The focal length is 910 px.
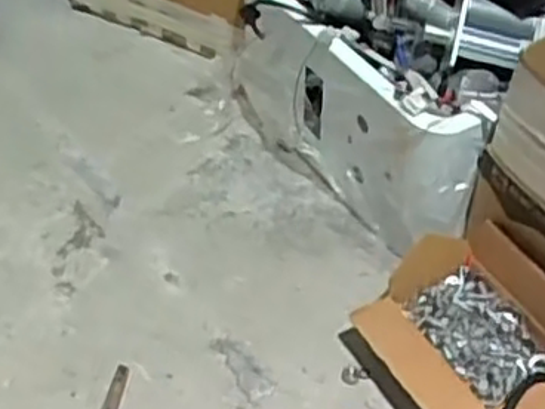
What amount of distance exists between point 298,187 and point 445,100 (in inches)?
9.49

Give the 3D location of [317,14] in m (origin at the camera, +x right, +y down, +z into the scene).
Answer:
(0.050, -0.211, 0.999)

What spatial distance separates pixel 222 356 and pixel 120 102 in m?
0.384

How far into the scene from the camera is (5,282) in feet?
3.273

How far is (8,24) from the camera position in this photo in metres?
1.263

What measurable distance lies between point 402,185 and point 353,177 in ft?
0.272

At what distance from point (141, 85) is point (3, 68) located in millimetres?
180

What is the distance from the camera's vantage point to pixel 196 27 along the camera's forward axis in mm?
1202

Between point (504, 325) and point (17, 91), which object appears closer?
point (504, 325)

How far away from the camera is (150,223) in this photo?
105.9 cm

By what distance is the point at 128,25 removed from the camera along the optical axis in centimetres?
125.5

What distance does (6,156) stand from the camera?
110.4cm

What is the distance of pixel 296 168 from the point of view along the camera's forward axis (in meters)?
1.114

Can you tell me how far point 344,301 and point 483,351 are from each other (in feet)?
0.524

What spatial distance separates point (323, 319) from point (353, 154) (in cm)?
18.7

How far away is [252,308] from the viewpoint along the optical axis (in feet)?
3.244

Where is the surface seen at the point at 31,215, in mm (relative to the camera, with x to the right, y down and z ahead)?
(-271, 11, 1059)

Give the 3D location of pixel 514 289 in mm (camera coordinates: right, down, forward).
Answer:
(250, 88, 941)

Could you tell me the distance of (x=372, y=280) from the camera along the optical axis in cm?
101.8

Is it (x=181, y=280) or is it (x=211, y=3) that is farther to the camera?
(x=211, y=3)
